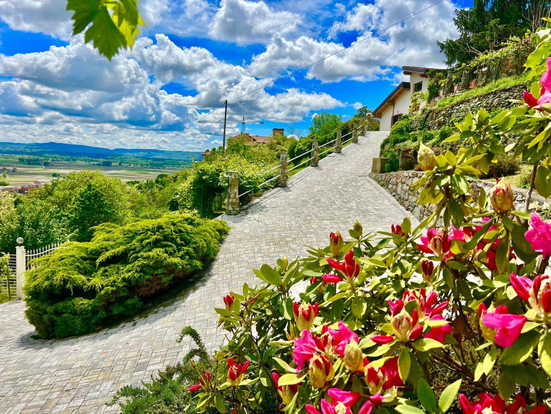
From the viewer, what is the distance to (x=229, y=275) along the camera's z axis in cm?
595

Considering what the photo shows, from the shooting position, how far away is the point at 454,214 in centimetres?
107

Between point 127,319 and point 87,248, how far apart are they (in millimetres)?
1683

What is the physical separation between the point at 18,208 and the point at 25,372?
638 inches

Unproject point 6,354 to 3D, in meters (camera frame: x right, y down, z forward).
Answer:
(-4.03, 2.20, 4.57)

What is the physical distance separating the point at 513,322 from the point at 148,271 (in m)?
5.60

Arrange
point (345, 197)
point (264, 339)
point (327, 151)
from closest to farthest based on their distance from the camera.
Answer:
point (264, 339)
point (345, 197)
point (327, 151)

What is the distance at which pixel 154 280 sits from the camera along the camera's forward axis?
5.51 metres

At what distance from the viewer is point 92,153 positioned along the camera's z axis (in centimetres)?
5550

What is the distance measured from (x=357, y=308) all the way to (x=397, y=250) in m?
0.38

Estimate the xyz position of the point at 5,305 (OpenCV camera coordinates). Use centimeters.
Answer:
(-659, 241, 746)

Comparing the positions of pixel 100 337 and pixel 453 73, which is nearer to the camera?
pixel 100 337

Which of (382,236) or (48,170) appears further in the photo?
(48,170)

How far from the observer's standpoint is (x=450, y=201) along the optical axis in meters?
1.07

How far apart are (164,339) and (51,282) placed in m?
2.30

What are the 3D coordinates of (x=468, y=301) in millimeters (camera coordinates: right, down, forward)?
(735, 358, 1163)

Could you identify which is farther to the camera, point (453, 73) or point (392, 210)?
point (453, 73)

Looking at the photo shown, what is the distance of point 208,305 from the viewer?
498 centimetres

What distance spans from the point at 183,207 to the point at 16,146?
68028 mm

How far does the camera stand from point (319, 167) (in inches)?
544

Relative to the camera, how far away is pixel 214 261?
6695mm

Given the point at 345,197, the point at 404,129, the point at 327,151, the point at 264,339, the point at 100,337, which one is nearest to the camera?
the point at 264,339

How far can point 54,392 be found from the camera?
3314 millimetres
